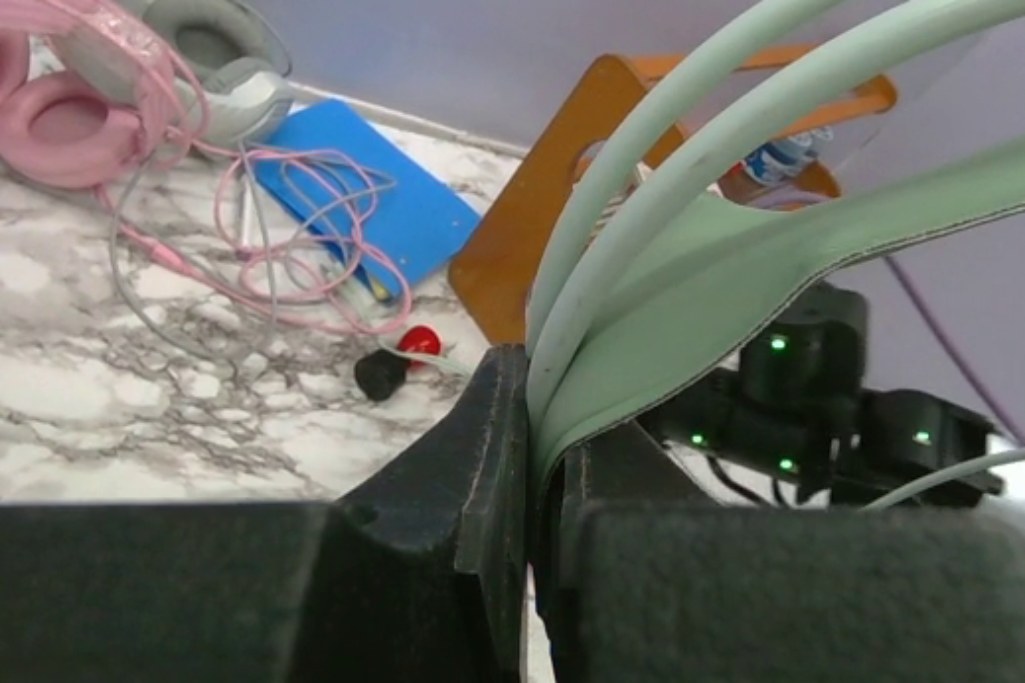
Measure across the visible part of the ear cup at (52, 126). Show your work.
True size ~ 10.1 cm
Edges: (9, 100), (124, 170)
Size in the image = sqrt((124 - 9)**2 + (170 - 100)**2) = 135 px
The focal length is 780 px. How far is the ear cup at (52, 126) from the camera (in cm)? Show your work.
Distance = focal length * true size / size in the image = 780 * 10.1 / 135 = 58.4 cm
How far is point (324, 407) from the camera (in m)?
0.63
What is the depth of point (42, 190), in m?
0.61
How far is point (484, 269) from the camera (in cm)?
74.6
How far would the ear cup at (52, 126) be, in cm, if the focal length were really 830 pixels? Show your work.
Distance = focal length * true size / size in the image = 830 * 10.1 / 135 = 62.1 cm
